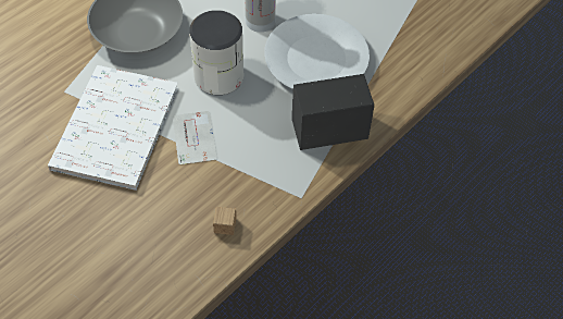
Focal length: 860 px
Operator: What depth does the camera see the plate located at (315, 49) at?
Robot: 1.32 m
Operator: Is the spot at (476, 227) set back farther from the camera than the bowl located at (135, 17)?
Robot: yes
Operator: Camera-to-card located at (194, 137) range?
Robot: 1.23 m
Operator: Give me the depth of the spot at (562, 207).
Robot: 2.01 m
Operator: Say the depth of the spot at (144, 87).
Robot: 1.26 m
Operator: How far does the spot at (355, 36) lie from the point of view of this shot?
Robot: 1.32 m
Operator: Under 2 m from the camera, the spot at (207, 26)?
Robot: yes
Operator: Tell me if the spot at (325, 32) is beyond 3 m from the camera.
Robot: no
